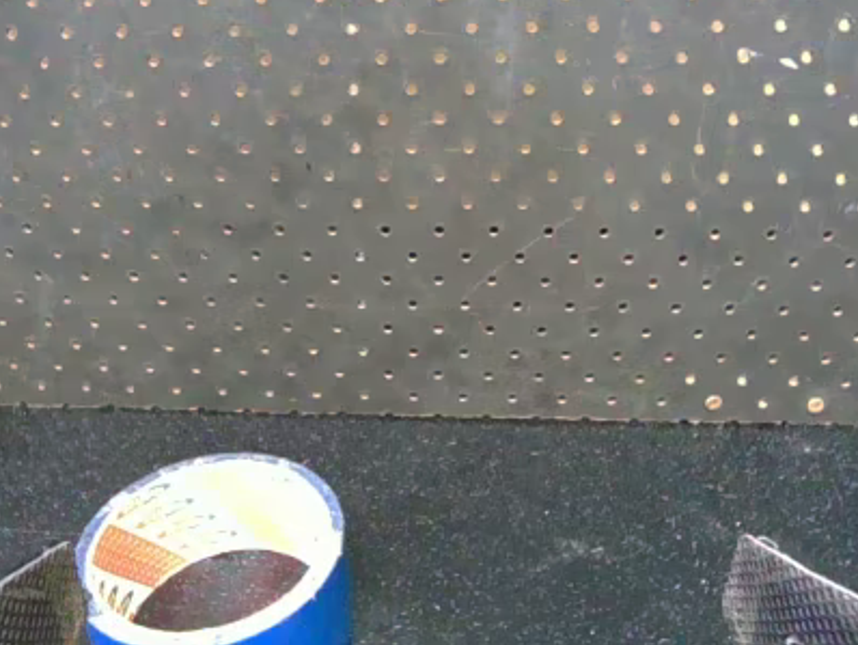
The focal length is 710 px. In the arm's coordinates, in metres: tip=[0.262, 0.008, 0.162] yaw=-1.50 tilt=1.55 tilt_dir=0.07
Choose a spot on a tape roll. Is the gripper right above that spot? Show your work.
Tape roll: pixel (216, 581)
Spot straight below the gripper: below the picture
Error right in the picture ≈ -0.082 m
Error up in the picture ≈ 0.128 m
Picture right, in the arm's axes = (cos(yaw), sin(yaw)) = (cos(-1.50), sin(-1.50)) = (0.071, -0.997)
Picture up, in the arm's axes = (-sin(yaw), cos(yaw)) = (0.997, 0.071)
Move = error right · picture right + error up · picture up = -0.082 · (0.071, -0.997) + 0.128 · (0.997, 0.071) = (0.122, 0.091) m
Target = tip + move = (0.262, 0.008) + (0.122, 0.091) = (0.384, 0.099) m
Length of the move = √(0.122² + 0.091²) = 0.152 m
Lined up (within 0.02 m)? 0.152 ≥ 0.02, so no
